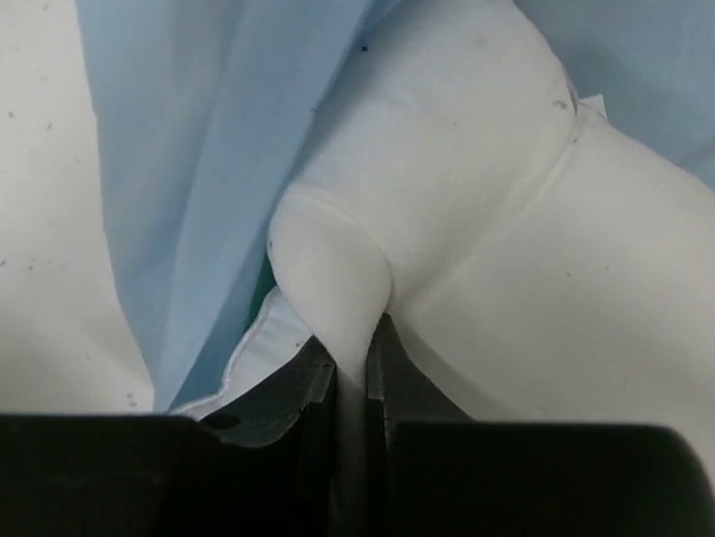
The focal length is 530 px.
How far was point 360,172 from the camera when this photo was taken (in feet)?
0.515

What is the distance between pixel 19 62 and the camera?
1.060 ft

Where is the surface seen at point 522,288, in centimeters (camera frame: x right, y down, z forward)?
(6.0, 0.7, 18.8)

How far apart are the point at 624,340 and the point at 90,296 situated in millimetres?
294

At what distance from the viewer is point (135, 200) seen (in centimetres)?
30.9

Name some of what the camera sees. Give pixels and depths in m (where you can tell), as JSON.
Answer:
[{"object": "blue cloth", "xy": [208, 141]}, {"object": "pillow", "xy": [342, 275], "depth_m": 0.140}]

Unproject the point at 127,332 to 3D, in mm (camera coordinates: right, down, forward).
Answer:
(-138, 39, 322)

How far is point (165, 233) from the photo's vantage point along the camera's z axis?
0.995 ft

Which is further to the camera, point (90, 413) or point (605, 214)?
point (90, 413)

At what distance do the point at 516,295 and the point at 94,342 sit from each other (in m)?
0.259

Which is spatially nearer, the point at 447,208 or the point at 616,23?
the point at 447,208

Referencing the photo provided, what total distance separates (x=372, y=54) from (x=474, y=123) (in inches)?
1.60

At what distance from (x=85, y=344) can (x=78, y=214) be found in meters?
0.079

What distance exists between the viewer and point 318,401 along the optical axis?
0.279 ft

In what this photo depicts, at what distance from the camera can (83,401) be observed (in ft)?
1.079

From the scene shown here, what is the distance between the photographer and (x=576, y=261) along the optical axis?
190 mm

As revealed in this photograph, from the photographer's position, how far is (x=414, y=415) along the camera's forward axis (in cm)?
7.7

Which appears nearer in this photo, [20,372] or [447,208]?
[447,208]
